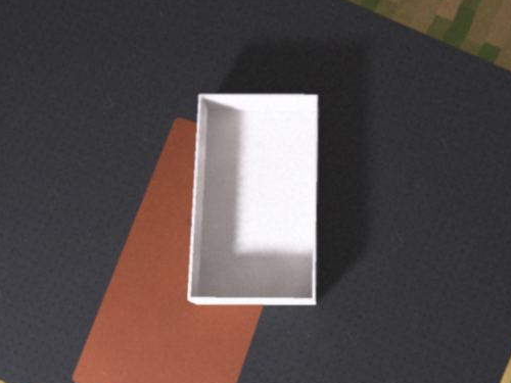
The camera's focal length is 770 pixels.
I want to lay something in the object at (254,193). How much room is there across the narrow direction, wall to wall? Roughly 16.7 cm.
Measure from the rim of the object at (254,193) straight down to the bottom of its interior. Roughly 6.1 cm.
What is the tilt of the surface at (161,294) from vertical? Roughly 90 degrees.
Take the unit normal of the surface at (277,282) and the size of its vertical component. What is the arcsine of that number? Roughly 90 degrees.
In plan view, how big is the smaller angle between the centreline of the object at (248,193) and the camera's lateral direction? Roughly 88 degrees.
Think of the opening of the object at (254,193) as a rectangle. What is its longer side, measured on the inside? Roughly 29.1 cm.
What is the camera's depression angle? Roughly 76 degrees.
